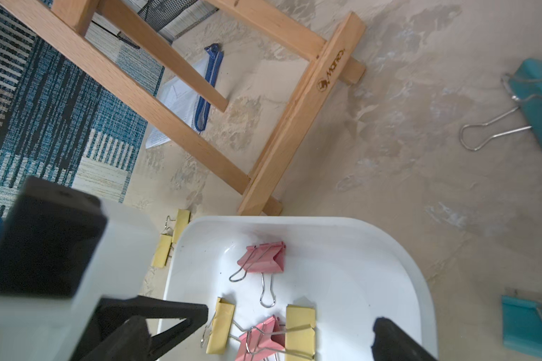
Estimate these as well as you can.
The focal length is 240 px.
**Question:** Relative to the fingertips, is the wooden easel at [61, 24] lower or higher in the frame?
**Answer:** In the frame, the wooden easel at [61, 24] appears higher than the fingertips.

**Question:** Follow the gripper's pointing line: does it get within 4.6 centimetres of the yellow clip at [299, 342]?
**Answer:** No

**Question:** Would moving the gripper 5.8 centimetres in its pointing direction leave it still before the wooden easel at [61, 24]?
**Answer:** Yes

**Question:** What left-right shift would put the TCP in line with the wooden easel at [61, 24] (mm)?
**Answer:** To line the gripper up with the wooden easel at [61, 24], it needs to move 144 millimetres left.

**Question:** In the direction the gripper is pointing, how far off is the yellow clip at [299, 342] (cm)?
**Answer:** The approach depth from the fingertips to the yellow clip at [299, 342] is about 7.0 centimetres.

